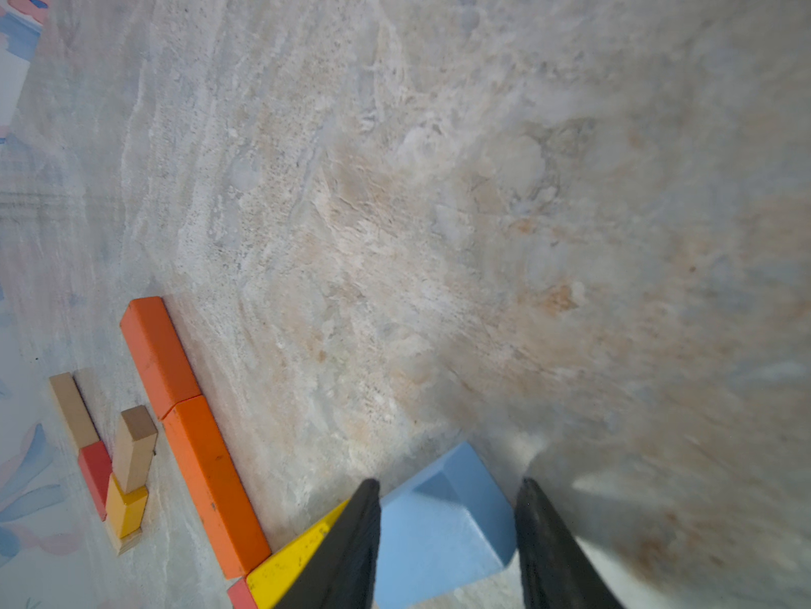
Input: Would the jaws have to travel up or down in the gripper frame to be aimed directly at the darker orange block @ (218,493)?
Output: Shift down.
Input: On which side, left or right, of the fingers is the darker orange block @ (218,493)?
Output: Should be left.
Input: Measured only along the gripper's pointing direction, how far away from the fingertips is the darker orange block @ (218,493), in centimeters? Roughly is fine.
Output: 5 cm more.
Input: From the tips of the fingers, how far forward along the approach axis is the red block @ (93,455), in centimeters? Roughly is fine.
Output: Roughly 15 cm ahead of the tips.
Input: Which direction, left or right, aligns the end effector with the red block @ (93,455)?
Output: From what I can see, left.
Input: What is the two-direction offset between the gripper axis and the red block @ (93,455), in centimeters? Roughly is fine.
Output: You'd move 32 cm left and 16 cm down.
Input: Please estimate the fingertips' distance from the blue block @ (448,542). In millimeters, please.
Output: Distance is 11 mm.
